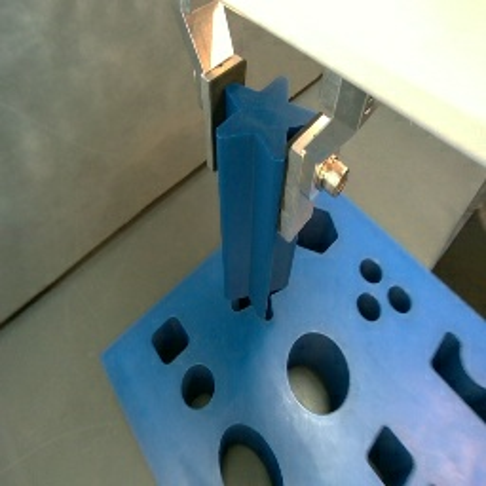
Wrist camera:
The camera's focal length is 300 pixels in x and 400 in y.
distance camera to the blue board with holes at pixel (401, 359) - 0.213 m
